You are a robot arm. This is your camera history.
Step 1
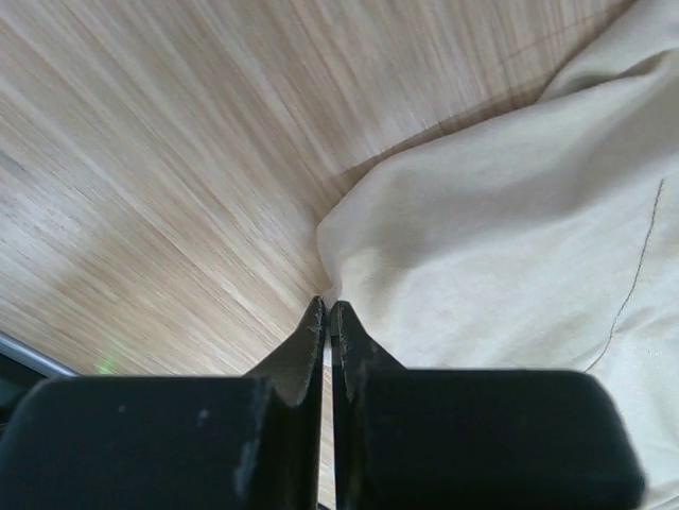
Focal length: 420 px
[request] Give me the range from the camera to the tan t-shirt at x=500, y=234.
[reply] ~0.162 m
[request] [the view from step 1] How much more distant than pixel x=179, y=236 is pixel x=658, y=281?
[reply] ~0.033 m
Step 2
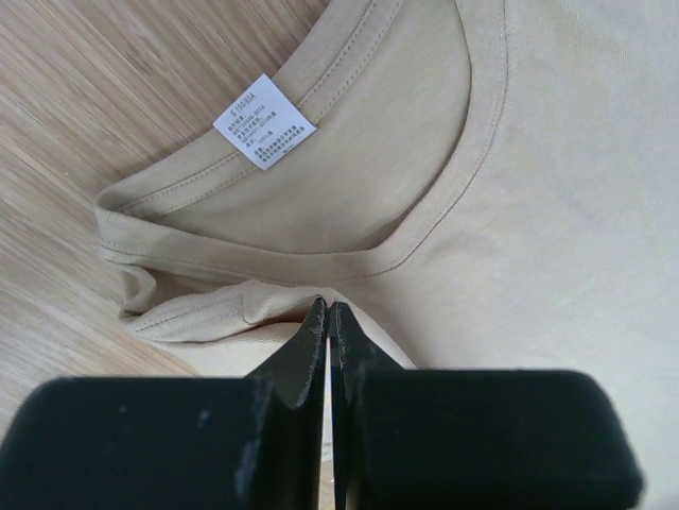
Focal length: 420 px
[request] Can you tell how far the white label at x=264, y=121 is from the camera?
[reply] ~0.171 m
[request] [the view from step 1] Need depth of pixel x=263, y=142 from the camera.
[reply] ~0.137 m
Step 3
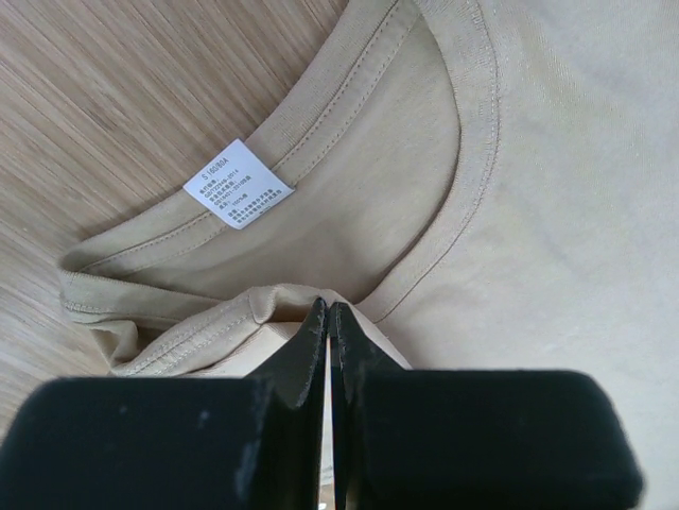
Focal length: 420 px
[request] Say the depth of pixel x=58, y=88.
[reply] ~0.142 m
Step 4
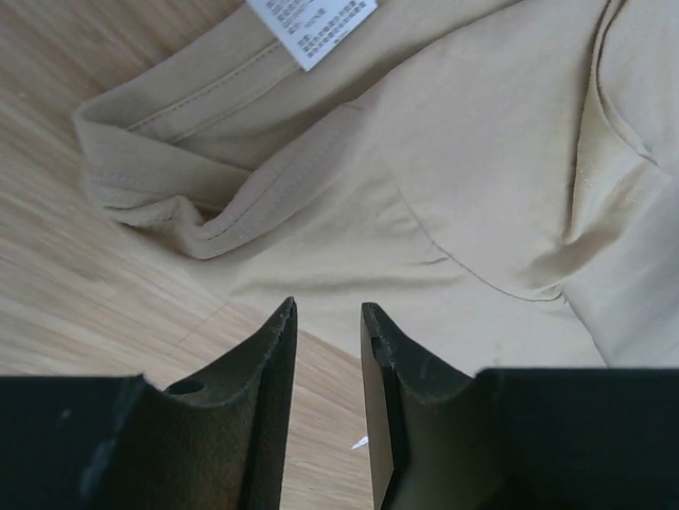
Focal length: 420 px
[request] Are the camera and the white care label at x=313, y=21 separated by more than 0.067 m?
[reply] yes
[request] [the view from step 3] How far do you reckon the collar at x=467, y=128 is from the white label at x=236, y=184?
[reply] ~0.097 m
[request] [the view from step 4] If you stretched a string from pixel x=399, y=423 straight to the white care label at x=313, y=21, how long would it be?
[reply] ~0.121 m
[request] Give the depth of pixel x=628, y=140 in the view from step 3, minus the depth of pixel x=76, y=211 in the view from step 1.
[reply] 0.040 m
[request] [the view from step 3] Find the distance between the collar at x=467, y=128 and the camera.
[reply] ~0.171 m
